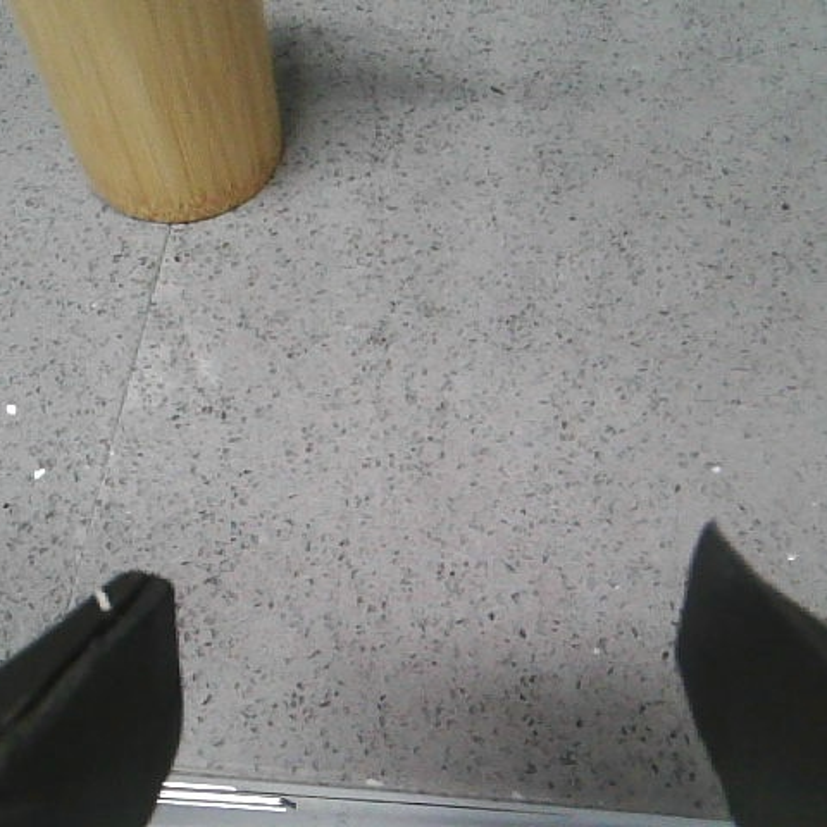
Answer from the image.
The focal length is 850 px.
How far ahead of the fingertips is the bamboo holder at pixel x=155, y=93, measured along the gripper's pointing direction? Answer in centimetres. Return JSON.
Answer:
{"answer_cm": 19.3}
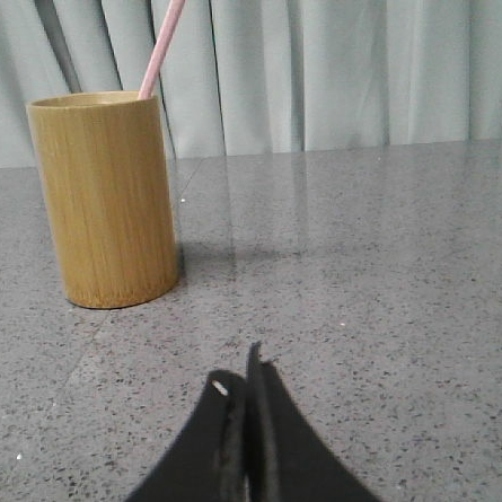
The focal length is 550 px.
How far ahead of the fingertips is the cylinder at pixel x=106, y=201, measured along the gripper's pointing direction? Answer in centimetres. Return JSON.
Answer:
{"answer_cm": 23.1}
